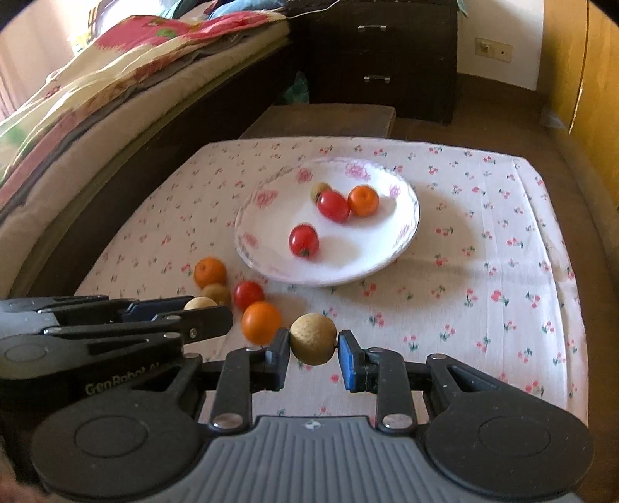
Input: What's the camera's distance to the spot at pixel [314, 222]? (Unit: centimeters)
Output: 30.7 cm
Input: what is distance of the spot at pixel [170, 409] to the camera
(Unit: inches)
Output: 2.2 in
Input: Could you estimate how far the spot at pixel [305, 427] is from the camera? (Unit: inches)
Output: 2.2 in
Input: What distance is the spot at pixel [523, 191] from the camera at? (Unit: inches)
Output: 11.3 in
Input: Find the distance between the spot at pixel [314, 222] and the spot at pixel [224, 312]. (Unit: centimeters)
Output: 17.0 cm
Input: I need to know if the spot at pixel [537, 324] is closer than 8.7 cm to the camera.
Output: No
